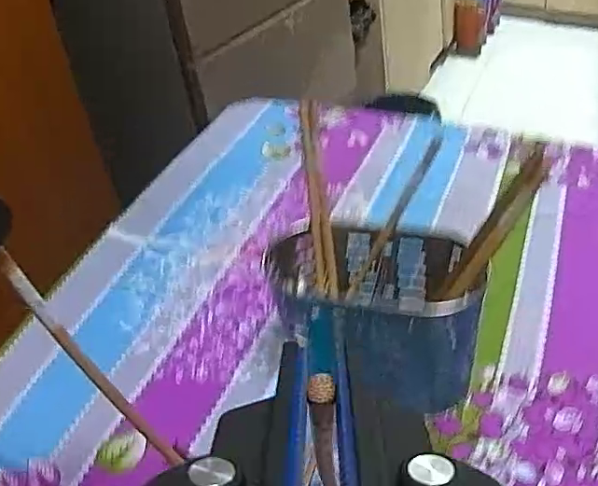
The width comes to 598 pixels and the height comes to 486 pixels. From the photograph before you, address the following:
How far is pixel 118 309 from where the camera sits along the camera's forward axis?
0.587 metres

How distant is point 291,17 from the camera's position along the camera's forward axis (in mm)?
1172

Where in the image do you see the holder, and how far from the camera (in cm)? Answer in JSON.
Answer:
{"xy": [393, 326], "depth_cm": 36.8}

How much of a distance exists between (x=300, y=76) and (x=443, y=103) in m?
1.187

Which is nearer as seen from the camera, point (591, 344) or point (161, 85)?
point (591, 344)

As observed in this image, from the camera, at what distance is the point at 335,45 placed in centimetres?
137.0

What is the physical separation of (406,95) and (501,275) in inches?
54.86

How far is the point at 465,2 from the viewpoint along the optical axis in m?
2.487

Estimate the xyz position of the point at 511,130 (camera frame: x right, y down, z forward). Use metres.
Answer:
(0.820, -0.433, 2.076)

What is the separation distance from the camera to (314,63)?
1.306 metres

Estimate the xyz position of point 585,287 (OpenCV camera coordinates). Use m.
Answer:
(0.280, 0.046, 0.511)

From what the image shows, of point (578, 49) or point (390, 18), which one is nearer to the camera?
point (390, 18)

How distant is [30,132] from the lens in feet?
3.242

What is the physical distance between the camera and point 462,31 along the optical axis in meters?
2.562

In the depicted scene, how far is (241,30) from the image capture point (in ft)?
3.466

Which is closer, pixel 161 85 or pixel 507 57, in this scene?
pixel 161 85

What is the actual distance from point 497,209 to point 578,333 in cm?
20.8

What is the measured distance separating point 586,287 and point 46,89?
971 mm
